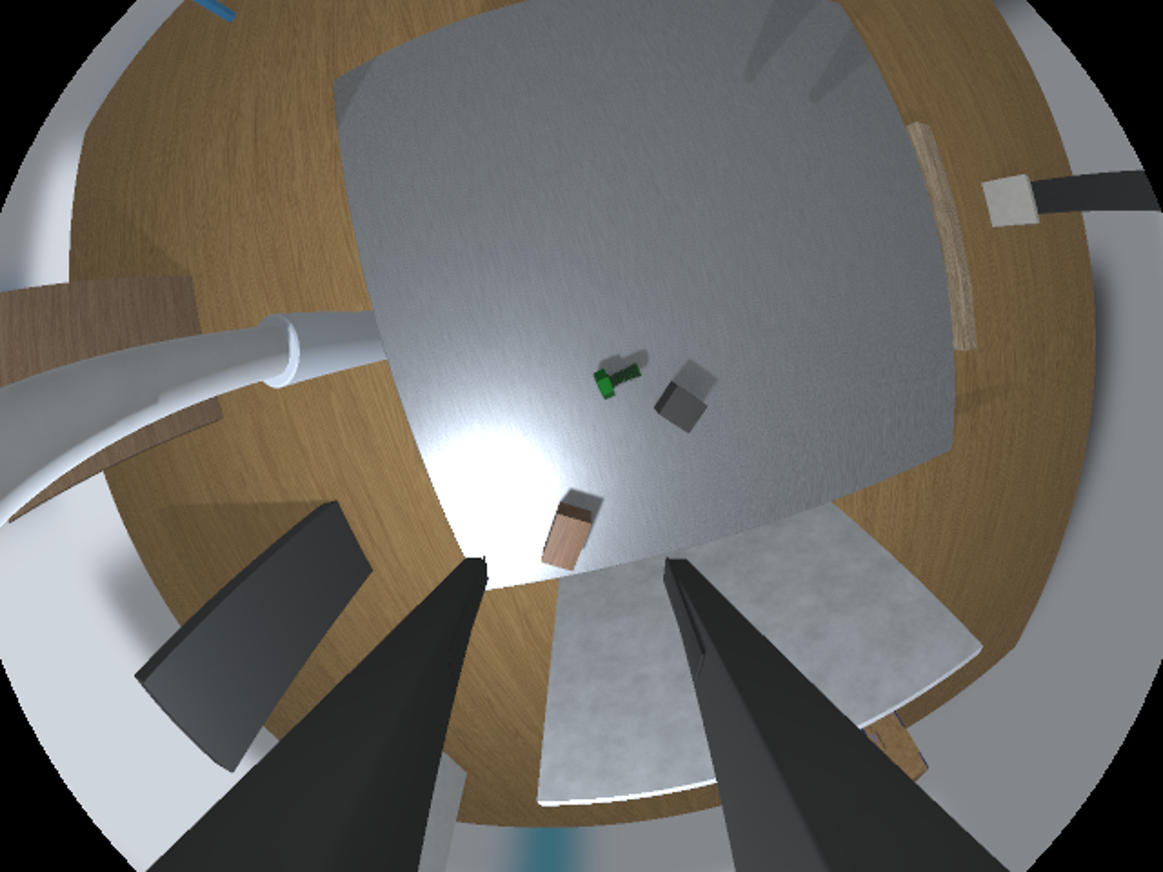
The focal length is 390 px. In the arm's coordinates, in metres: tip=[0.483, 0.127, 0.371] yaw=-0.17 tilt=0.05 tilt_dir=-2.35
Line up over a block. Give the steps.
Block: pixel (680, 407)
Going straight down, the gripper lands at: (584, 385)
Offset right in the image ≈ 0.091 m
Offset up in the image ≈ -0.014 m
Image right, in the arm's axes = (cos(yaw), sin(yaw)) = (cos(-0.17), sin(-0.17)) = (0.986, -0.169)
Image up, in the arm's axes = (-sin(yaw), cos(yaw)) = (0.169, 0.986)
Move = offset right × image right + offset up × image up = 0.091 × (0.986, -0.169) + (-0.014) × (0.169, 0.986) = (0.087, -0.029) m
New position = tip + move = (0.483, 0.127) + (0.087, -0.029) = (0.570, 0.098) m
Length of the move = √(0.087² + (-0.029)²) = 0.092 m
Lined up already (within 0.02 m)? 0.092 ≥ 0.02, so no
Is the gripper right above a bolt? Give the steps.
Bolt: pixel (615, 378)
Going straight down, the gripper lands at: (584, 385)
Offset right in the image ≈ 0.029 m
Offset up in the image ≈ 0.010 m
Image right, in the arm's axes = (cos(yaw), sin(yaw)) = (cos(-0.17), sin(-0.17)) = (0.986, -0.169)
Image up, in the arm's axes = (-sin(yaw), cos(yaw)) = (0.169, 0.986)
Move = offset right × image right + offset up × image up = 0.029 × (0.986, -0.169) + 0.010 × (0.169, 0.986) = (0.030, 0.005) m
New position = tip + move = (0.483, 0.127) + (0.030, 0.005) = (0.513, 0.132) m
Length of the move = √(0.030² + 0.005²) = 0.030 m
Lined up (within 0.02 m)? 0.030 ≥ 0.02, so no
